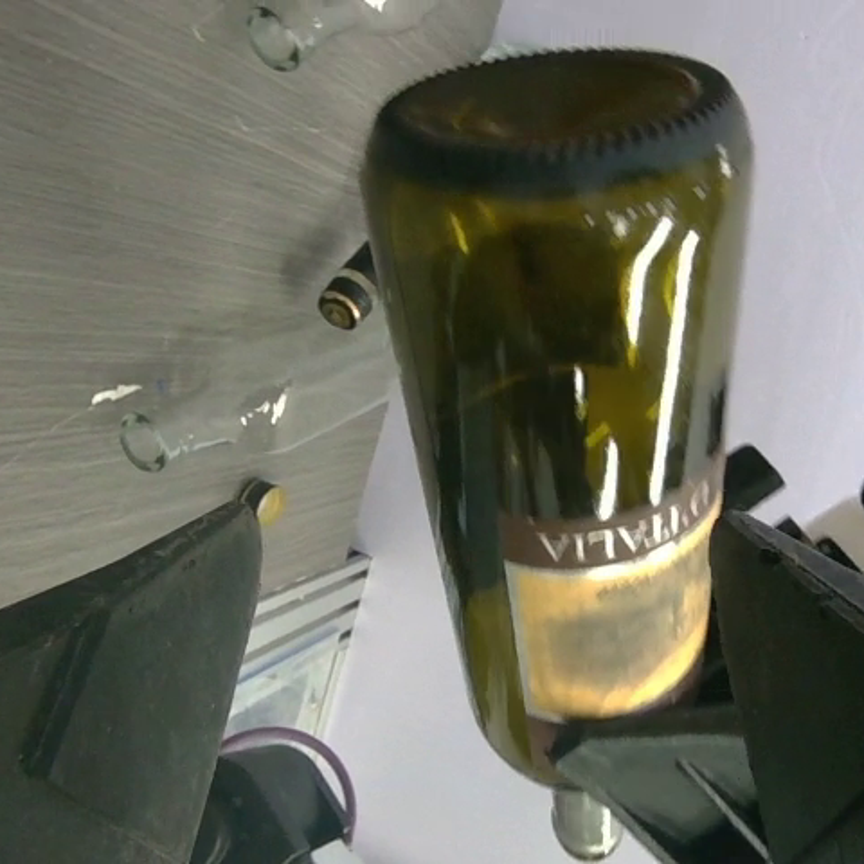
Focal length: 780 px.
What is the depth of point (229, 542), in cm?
13.4
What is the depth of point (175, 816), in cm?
11.2
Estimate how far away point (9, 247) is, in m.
0.296
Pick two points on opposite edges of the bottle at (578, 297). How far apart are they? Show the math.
True span ≈ 15.6 cm
Edge pixels: (537, 54), (647, 708)
Span in pixels = sqrt((647 - 537)^2 + (708 - 54)^2) = 663 px
